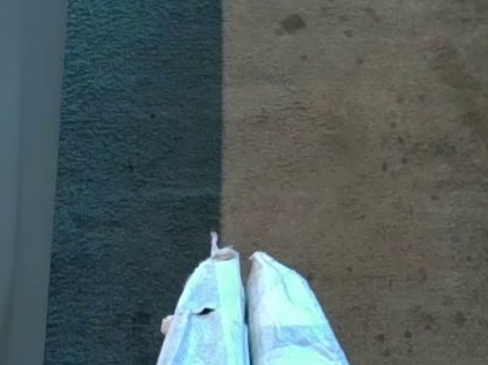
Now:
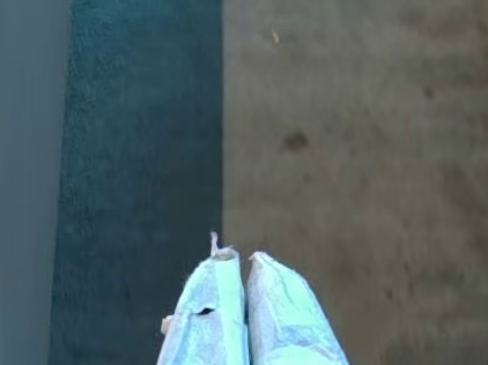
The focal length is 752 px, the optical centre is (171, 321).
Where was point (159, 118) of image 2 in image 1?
[160, 2]
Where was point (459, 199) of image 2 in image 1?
[451, 76]
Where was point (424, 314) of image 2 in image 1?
[418, 184]
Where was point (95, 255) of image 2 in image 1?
[99, 131]
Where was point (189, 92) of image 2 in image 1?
out of view
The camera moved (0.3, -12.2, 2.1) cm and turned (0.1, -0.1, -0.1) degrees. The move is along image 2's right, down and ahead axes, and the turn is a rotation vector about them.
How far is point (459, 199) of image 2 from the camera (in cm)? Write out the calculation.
Match in image 1: (451, 76)
Lens distortion: small
Without the rotation = (451, 76) rotated by (-0.1, 0.1, 0.1) degrees = (453, 78)
Disparity in y = 78 − 199 = -121 px
Pixels from centre = 78 − 321 = -243 px
Depth = (focal length × move down − pixels from centre × move ahead) / disparity = (752 × (-12.2) − (-243) × 2.1) / (-121) = (-9174.4 − (-510.3)) / (-121) = -8664.1 / (-121) = 71.6 cm
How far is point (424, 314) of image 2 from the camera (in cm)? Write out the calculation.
Match in image 1: (418, 184)
Lens distortion: small
Without the rotation = (418, 184) rotated by (-0.1, 0.1, 0.1) degrees = (420, 186)
Disparity in y = 186 − 314 = -128 px
Pixels from centre = 186 − 321 = -135 px
Depth = (focal length × move down − pixels from centre × move ahead) / disparity = (752 × (-12.2) − (-135) × 2.1) / (-128) = (-9174.4 − (-283.5)) / (-128) = -8890.9 / (-128) = 69.5 cm
